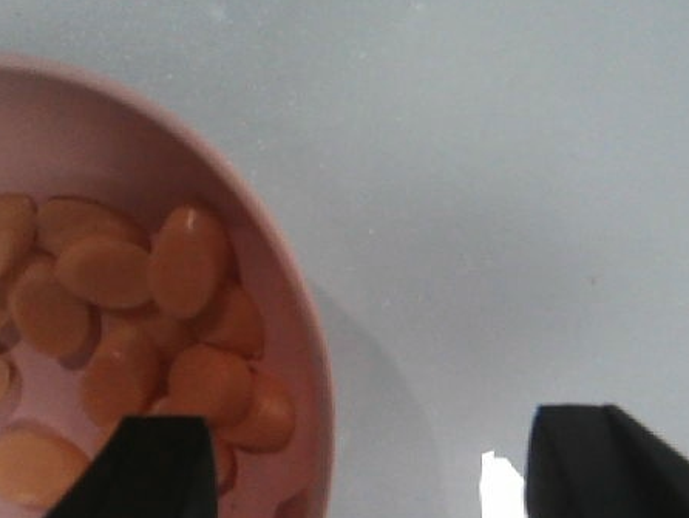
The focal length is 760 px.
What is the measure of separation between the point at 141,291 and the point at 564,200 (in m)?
0.109

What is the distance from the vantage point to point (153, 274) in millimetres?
177

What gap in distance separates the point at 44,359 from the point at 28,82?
0.248 feet

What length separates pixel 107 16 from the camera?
20.1 cm

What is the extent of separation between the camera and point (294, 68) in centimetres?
20.0

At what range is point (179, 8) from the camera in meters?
0.201

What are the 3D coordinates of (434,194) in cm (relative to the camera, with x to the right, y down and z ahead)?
(2.4, -1.7, 19.9)

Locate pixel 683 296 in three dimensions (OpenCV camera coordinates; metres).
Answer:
(0.087, 0.009, 0.195)

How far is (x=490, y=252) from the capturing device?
0.198 m

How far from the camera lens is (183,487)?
90 mm

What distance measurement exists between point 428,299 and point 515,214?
3.2 centimetres

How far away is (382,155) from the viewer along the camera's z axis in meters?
0.199

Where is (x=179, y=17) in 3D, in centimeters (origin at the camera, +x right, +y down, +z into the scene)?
(-4.3, -6.3, 20.1)

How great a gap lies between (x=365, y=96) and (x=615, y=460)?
127 millimetres

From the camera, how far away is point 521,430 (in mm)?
196

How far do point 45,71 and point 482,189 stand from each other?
109 mm

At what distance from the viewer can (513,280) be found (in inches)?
7.78

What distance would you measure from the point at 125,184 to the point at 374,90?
0.226ft
